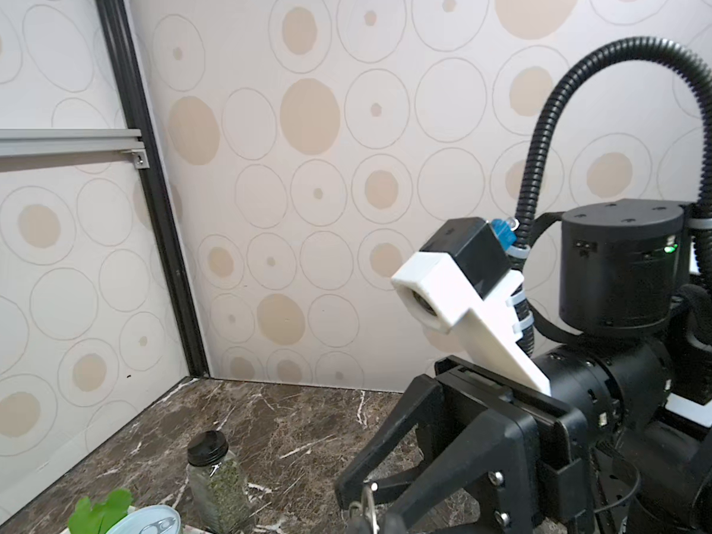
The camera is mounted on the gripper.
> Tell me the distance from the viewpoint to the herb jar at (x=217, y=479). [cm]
Somewhere near 43.9 cm.
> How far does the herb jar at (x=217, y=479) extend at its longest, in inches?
About 4.5 in.
